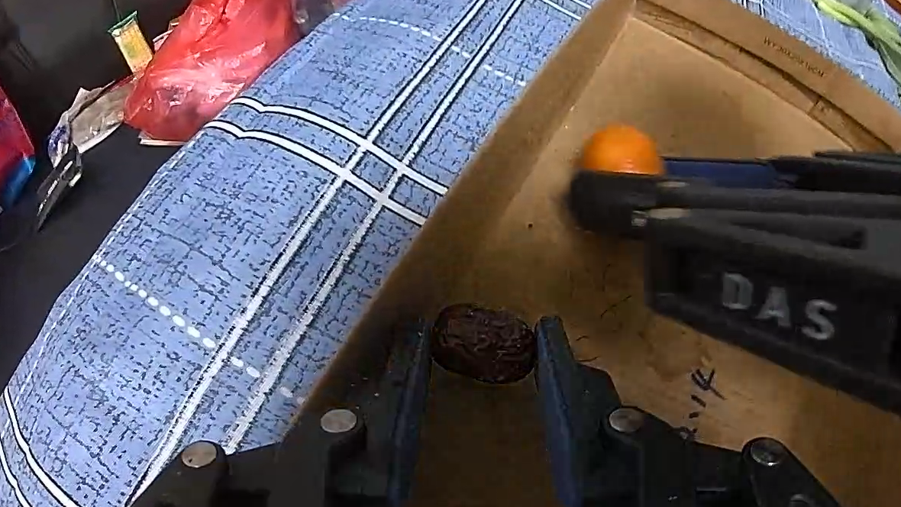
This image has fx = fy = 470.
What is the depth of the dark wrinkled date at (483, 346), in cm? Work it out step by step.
True size ≈ 1.9 cm
Edges: (477, 379), (491, 309)
Size in pixels = sqrt((491 - 477)^2 + (379 - 309)^2) = 71 px
Distance = focal length * true size / size in pixels = 470 * 1.9 / 71 = 12.6 cm
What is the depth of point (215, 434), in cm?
10.3
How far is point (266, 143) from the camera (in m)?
0.154
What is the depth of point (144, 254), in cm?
12.4
